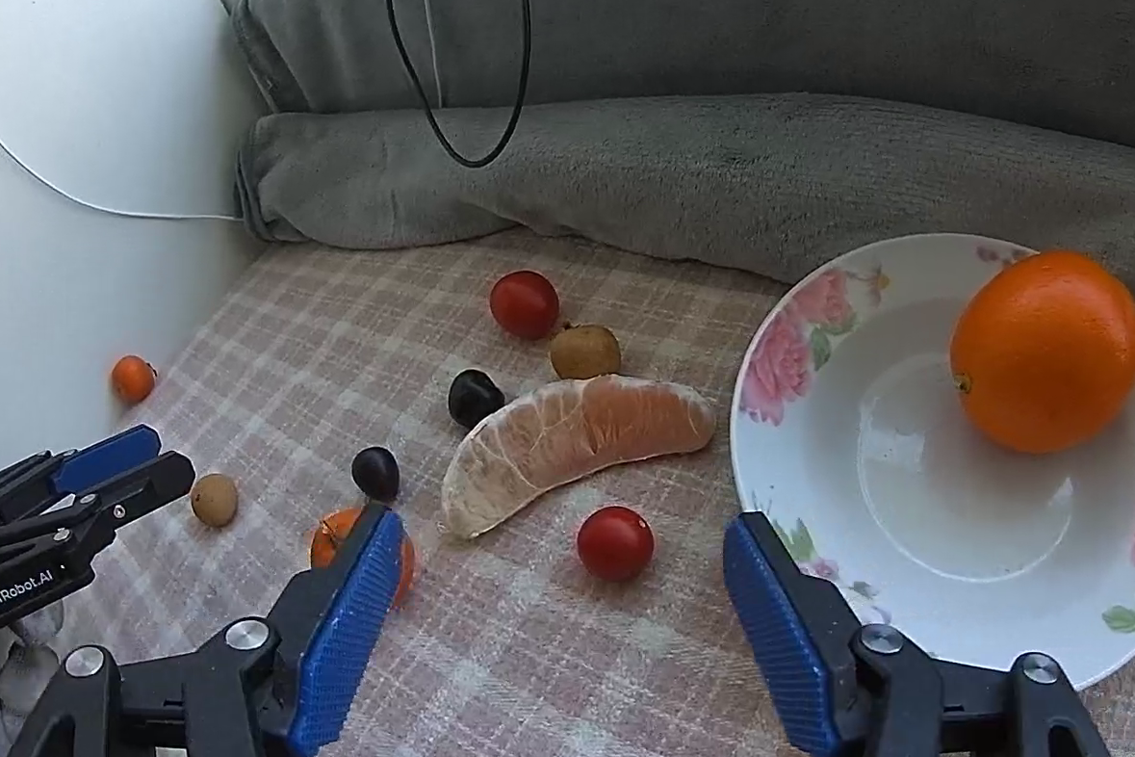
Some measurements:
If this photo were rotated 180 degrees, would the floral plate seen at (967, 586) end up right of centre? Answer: no
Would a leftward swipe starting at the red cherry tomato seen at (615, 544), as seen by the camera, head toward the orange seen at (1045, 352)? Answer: no
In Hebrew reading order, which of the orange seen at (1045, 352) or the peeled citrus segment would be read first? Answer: the orange
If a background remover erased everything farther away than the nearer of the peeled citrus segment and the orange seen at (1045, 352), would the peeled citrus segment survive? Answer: no
